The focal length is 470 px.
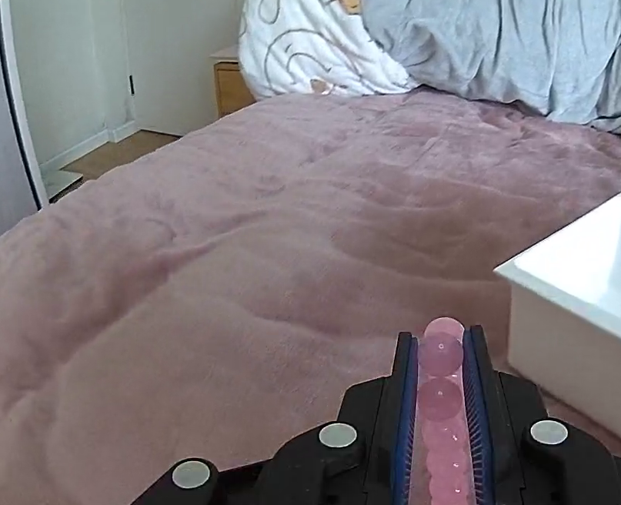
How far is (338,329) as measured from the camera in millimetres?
384

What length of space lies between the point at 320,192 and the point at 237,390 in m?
0.295

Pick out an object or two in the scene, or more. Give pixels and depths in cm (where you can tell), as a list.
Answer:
- grey blanket [550,3]: 67.5 cm
- pink bead bracelet [444,434]

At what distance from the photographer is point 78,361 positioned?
1.141ft

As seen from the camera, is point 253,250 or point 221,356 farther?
point 253,250

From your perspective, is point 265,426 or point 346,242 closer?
point 265,426

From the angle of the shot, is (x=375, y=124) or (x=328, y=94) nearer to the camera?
(x=375, y=124)

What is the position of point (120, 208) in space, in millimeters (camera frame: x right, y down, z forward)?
(-218, -46, 505)

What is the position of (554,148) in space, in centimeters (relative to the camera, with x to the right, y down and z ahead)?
(39.3, -17.1, 68.5)

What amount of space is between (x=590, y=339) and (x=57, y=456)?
0.364m

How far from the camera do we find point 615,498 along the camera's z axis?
0.054 metres

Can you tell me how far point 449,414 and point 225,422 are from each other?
0.765 ft

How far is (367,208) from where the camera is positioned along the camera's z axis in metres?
0.540

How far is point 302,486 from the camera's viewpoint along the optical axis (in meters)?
0.071

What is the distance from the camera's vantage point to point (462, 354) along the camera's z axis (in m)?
0.113

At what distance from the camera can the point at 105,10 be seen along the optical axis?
2052mm

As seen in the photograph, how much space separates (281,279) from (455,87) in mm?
612

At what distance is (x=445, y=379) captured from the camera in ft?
0.370
